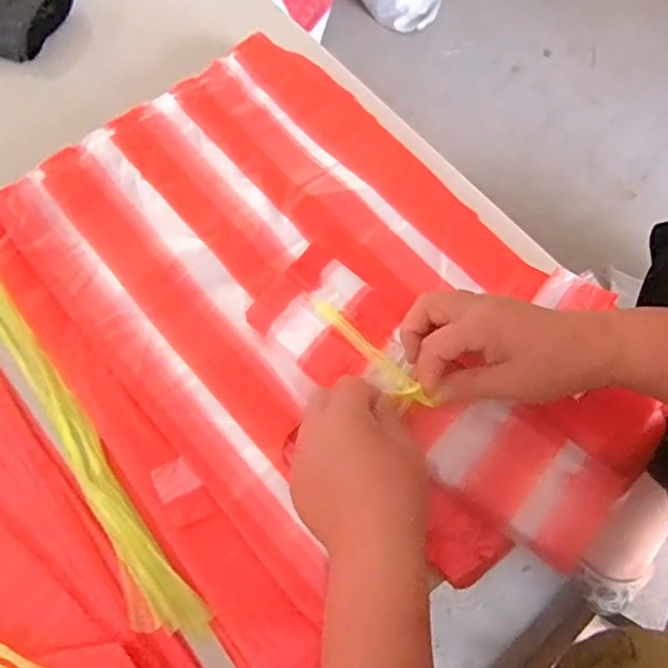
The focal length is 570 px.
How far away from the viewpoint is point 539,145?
116.0 centimetres

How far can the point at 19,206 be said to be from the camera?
50.9 cm

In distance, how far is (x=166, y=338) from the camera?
47.5cm

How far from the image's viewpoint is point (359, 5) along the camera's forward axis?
4.038 feet

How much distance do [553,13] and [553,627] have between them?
3.960 ft

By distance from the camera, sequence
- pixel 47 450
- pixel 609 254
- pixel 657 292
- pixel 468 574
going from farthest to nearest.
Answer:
pixel 609 254 > pixel 657 292 > pixel 47 450 > pixel 468 574

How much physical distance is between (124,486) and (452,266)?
1.055 feet

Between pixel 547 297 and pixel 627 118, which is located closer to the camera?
pixel 547 297

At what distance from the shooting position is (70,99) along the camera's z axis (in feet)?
2.173

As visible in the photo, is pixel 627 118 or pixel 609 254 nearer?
pixel 609 254

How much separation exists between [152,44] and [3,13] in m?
0.153

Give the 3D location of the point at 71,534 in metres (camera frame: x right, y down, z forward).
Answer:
(-0.201, 0.155, 0.430)

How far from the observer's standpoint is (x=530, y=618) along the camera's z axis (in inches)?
29.62

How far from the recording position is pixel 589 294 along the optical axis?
461 mm

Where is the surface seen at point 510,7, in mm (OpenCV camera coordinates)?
(378, -694, 1260)

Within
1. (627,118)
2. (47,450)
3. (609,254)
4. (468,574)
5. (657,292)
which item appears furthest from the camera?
(627,118)

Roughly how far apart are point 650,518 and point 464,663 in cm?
31.7

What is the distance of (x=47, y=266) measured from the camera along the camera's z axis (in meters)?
0.496

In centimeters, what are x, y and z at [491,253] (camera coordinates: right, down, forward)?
(14.1, -7.1, 51.3)

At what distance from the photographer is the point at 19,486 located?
44.8 cm

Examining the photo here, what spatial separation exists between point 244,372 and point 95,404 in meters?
0.122

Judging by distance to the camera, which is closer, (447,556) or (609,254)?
(447,556)

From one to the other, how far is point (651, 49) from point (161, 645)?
139.5cm
